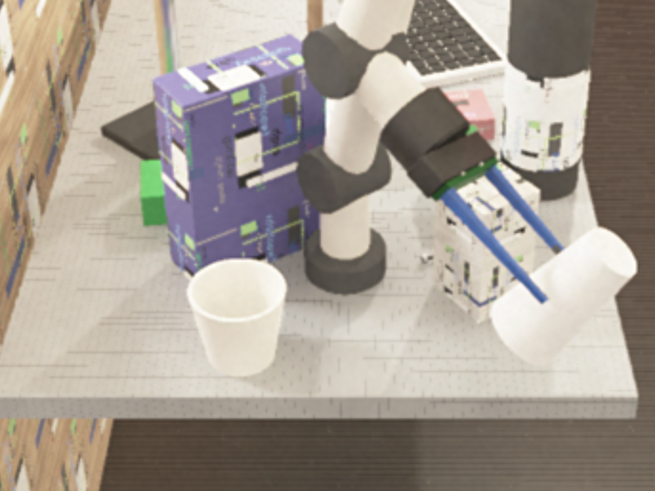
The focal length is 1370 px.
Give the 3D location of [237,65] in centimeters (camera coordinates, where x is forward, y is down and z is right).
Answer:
(131.0, -17.2, -8.6)

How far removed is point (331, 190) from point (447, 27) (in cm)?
55.6

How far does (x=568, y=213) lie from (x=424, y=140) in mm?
392

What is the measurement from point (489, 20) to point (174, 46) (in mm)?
494

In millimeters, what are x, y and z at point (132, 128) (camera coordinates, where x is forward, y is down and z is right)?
(1602, -136, -228)

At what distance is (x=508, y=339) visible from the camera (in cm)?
114.3

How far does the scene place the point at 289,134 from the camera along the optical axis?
1343mm

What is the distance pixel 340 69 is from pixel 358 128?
11.2 centimetres

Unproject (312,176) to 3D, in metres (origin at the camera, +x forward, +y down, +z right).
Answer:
(1.315, -0.066, -0.015)

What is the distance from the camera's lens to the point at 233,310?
4.327 ft

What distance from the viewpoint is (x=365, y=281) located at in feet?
4.49

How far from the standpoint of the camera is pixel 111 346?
4.337ft

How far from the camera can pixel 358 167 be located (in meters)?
1.29

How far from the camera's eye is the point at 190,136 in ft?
4.18

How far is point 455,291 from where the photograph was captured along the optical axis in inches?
53.35

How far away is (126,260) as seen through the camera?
1.43m
